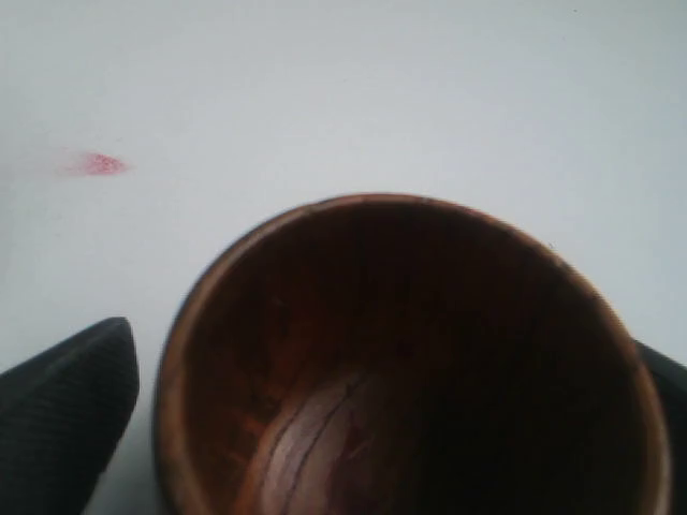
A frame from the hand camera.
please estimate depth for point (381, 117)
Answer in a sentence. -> The depth of point (381, 117) is 24.7 cm.
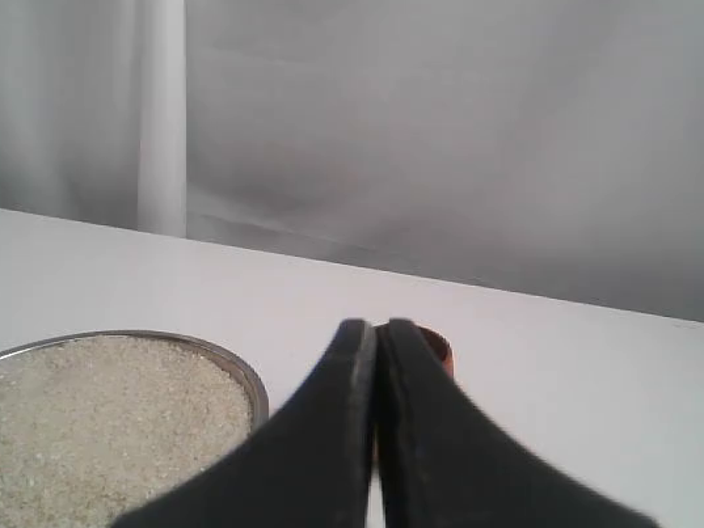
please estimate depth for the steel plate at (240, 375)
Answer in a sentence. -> The depth of the steel plate at (240, 375) is 49.6 cm.
